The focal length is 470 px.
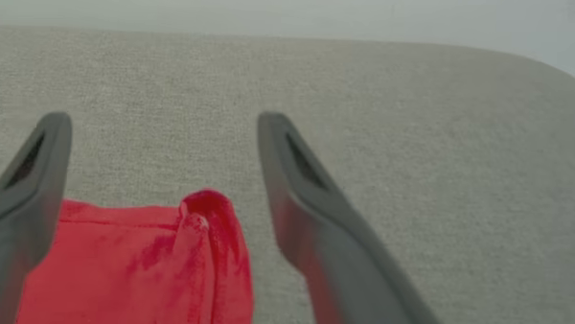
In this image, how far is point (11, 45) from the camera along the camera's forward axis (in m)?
0.350

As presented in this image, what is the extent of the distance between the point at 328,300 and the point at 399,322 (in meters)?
0.011

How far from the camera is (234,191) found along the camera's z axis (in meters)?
0.264

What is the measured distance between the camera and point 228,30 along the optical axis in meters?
0.582

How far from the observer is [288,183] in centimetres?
9.1

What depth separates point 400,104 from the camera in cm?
36.1

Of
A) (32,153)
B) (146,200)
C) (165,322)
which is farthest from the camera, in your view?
(146,200)

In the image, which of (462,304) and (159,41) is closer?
(462,304)

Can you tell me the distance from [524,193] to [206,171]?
181 millimetres

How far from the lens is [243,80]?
35.2cm

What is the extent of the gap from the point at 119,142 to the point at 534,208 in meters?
0.236

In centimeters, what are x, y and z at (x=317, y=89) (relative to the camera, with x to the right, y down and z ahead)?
(2.1, -5.3, 35.7)

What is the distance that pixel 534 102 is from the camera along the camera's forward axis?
1.312 feet

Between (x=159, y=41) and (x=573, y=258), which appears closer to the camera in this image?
(x=573, y=258)

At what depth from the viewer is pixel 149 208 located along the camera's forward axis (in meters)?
0.237

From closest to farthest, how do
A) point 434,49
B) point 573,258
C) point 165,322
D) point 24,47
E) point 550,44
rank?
1. point 165,322
2. point 573,258
3. point 24,47
4. point 434,49
5. point 550,44

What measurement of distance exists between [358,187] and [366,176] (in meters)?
0.011

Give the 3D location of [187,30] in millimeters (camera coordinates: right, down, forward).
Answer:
(-122, -165, 572)

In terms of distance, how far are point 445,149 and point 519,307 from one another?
0.347ft

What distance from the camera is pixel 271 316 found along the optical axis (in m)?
0.218

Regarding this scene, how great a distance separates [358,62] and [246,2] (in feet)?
0.718

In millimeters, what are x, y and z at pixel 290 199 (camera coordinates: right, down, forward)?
(0, 7, 90)

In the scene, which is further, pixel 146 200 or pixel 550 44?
pixel 550 44
